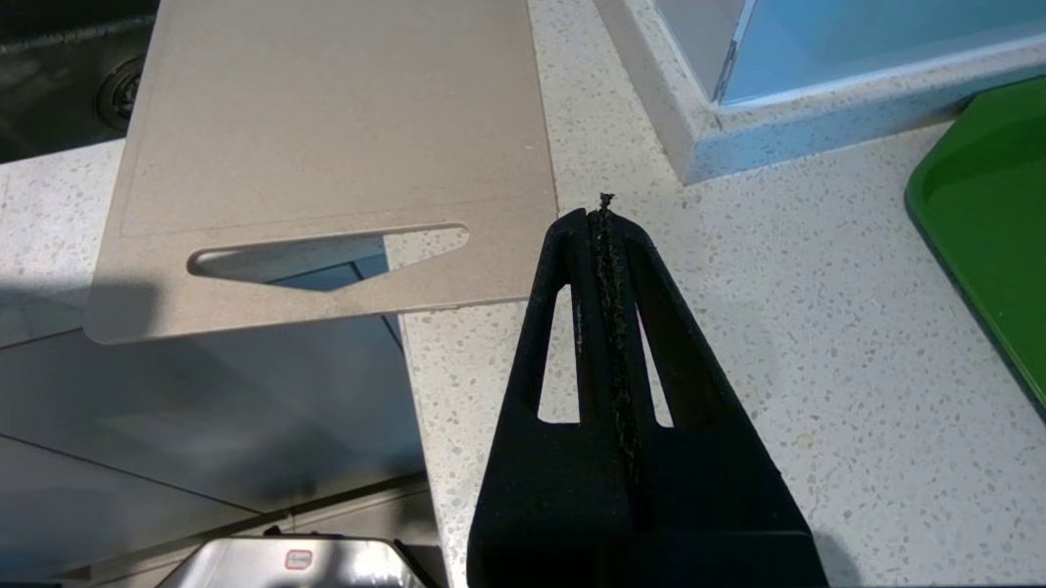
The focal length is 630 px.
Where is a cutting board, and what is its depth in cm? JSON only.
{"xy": [328, 95], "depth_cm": 40.5}
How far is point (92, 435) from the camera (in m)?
0.568
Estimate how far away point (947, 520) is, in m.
0.284
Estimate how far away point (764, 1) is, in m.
0.282
